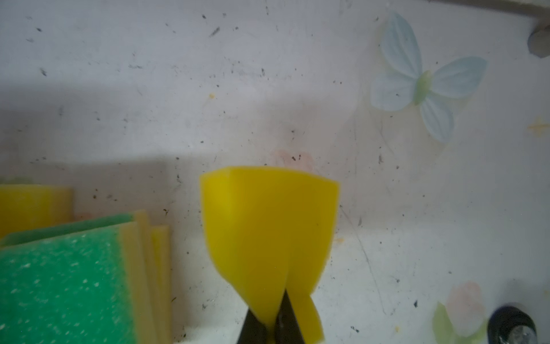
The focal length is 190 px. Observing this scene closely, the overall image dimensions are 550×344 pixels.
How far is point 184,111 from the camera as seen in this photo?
160 millimetres

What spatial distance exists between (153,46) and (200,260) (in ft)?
0.553

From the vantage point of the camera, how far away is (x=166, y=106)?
0.159 meters

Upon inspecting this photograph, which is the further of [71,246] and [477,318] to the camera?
[477,318]

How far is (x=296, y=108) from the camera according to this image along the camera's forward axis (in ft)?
0.554

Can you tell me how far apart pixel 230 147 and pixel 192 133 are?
0.033 m

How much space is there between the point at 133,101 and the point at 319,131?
0.156 m

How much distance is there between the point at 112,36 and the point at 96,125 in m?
0.069

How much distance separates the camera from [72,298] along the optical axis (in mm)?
90

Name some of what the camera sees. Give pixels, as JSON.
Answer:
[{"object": "yellow sponge", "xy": [267, 220]}]

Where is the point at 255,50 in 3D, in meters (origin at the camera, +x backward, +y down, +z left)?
(-0.166, -0.104, 0.013)

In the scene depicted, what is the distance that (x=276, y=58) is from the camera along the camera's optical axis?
168 mm

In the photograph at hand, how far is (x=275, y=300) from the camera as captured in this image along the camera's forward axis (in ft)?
0.260

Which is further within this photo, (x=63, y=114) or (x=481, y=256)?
(x=481, y=256)

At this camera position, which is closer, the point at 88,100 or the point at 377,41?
the point at 88,100

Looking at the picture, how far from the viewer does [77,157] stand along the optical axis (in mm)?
151

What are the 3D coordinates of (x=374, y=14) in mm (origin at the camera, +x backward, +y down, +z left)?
(-176, -141, -96)

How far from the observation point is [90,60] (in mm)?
154
